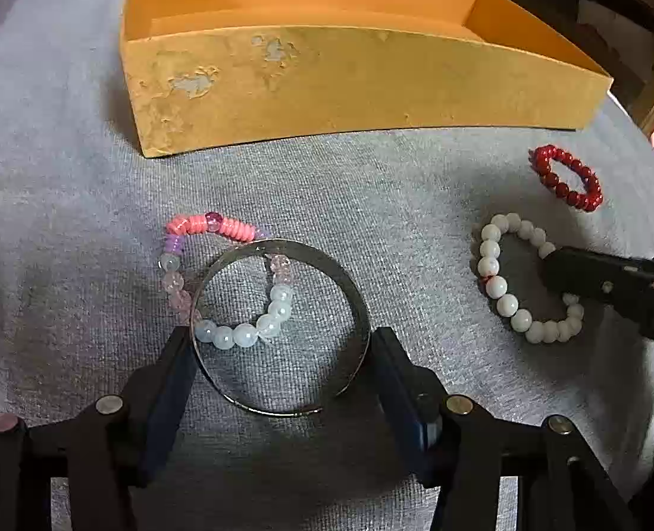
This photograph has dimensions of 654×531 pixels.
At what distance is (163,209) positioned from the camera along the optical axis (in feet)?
0.465

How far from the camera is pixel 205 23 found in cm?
23.9

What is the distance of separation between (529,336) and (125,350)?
0.158m

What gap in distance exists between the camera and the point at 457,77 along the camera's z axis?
0.564 ft

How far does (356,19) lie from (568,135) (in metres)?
0.219

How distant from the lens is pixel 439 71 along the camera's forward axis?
6.52 inches

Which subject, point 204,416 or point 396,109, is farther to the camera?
point 396,109

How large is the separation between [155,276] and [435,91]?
167 mm

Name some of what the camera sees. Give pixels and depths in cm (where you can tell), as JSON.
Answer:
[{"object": "orange box", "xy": [340, 83], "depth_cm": 15.5}, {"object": "metal bangle", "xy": [280, 326]}]

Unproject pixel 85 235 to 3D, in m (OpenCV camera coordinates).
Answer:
(-0.100, -0.011, 0.128)

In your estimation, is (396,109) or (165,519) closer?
(165,519)

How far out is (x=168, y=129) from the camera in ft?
0.468

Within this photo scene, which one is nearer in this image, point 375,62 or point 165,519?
point 165,519

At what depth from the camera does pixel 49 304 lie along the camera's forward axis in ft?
0.359

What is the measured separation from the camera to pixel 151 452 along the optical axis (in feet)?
0.217

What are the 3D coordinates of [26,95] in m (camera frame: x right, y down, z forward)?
(-0.206, -0.117, 0.169)

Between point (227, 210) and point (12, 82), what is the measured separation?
9.15 inches

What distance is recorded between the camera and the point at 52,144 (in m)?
0.150
